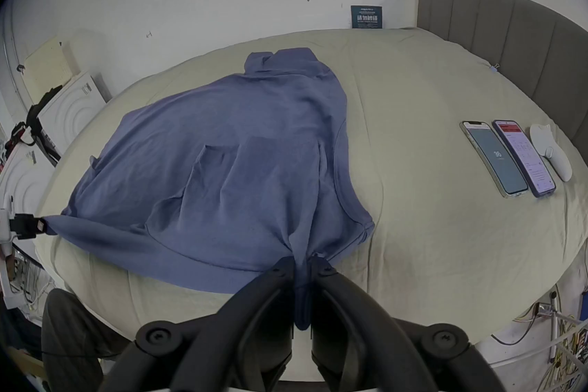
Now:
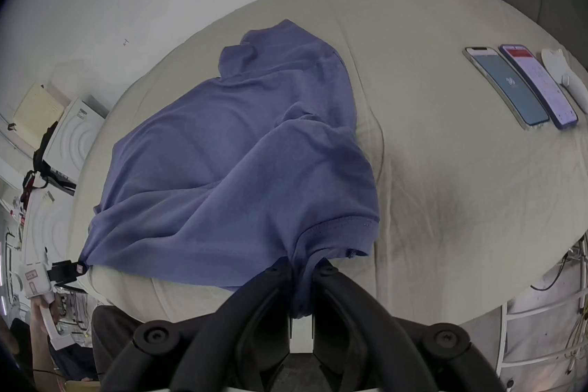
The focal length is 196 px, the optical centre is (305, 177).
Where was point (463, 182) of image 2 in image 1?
[446, 238]
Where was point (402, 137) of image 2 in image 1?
[398, 195]
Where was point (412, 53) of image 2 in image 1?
[416, 121]
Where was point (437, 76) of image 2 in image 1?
[435, 145]
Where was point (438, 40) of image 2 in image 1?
[440, 111]
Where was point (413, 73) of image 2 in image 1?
[415, 139]
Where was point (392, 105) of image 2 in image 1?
[393, 165]
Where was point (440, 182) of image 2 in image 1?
[426, 237]
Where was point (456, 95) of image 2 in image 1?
[448, 164]
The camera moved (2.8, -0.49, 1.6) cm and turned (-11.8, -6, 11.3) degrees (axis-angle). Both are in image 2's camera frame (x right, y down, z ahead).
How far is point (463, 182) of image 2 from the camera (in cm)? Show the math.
Same point in image 1: (446, 238)
Lens distortion: too large to triangulate
Depth by eye ~ 12.9 cm
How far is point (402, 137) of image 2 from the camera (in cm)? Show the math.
Same point in image 1: (398, 195)
Lens distortion: too large to triangulate
Depth by eye ~ 16.3 cm
